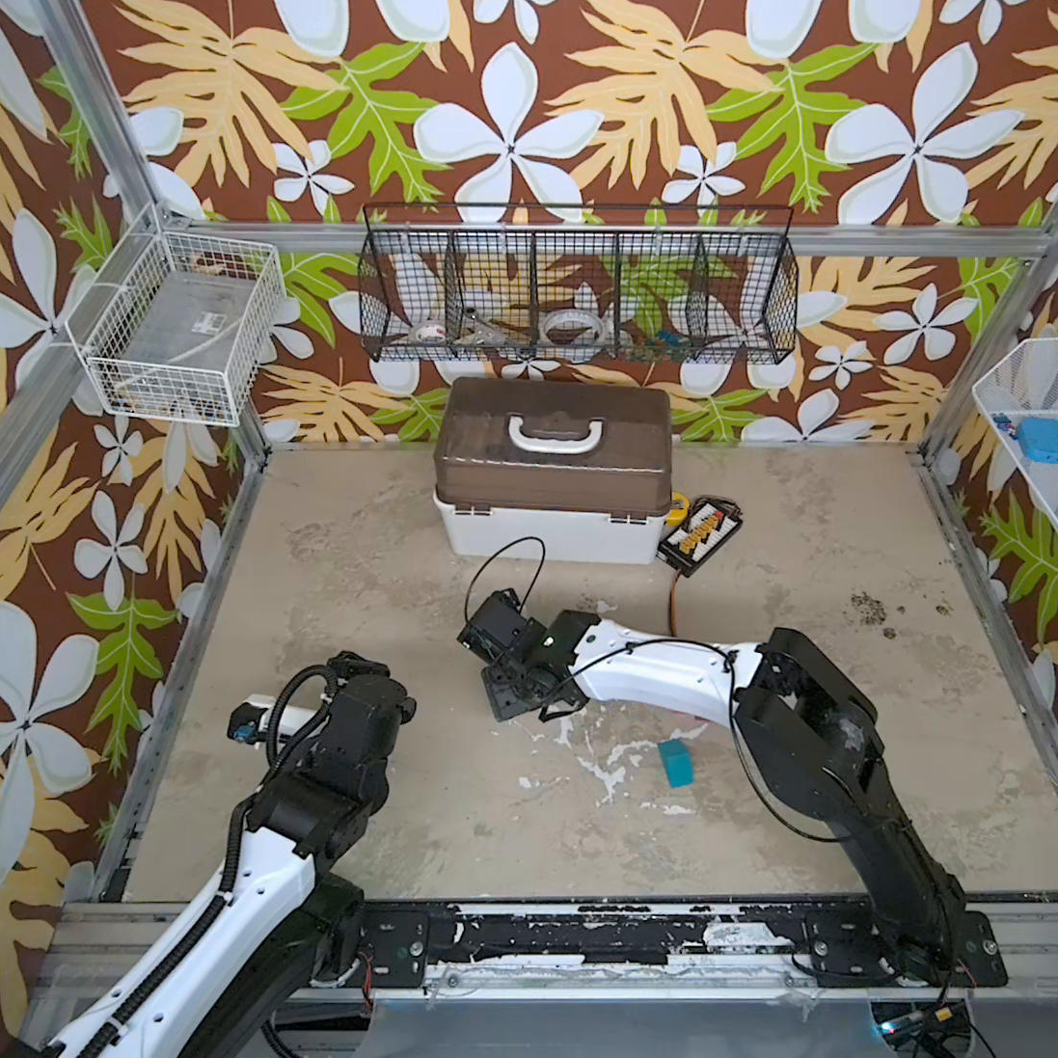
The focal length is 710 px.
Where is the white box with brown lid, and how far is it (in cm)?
(524, 469), 90.8 cm
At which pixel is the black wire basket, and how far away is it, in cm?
(453, 281), 98.0 cm
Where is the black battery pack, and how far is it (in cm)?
(711, 523), 110.7 cm
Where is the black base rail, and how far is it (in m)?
(761, 943), 0.766 m
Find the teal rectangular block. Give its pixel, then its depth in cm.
(677, 761), 87.8 cm
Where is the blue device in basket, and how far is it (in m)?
(1044, 440), 0.874 m
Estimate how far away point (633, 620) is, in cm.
101.4
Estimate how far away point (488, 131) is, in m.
0.854
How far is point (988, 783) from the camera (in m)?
0.877
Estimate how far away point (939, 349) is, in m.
1.110
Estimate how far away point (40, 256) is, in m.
0.751
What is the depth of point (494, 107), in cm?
83.4
